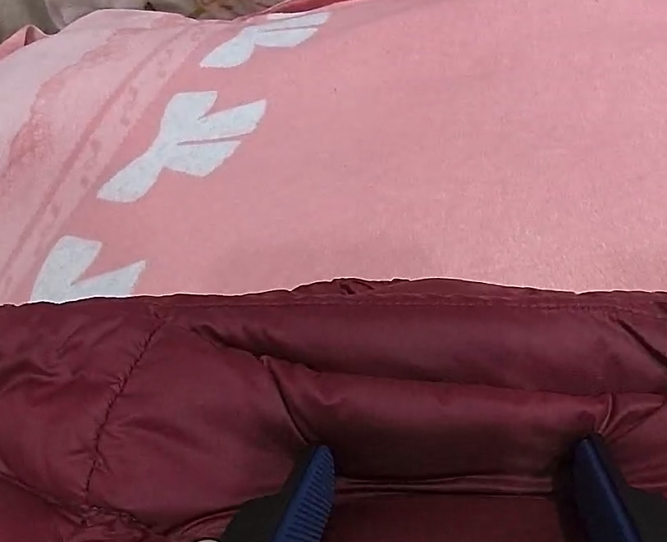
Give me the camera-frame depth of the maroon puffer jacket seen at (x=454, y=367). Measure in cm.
I'd say 11.2 centimeters.

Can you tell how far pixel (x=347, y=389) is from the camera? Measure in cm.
11.4 centimeters.

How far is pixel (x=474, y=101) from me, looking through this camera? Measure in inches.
Estimated at 10.6 inches.

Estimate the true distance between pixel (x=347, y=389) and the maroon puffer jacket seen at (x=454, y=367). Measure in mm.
Just about 25 millimeters.

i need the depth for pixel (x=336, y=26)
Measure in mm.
That's 377 millimeters.

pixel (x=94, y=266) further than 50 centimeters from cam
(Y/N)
N

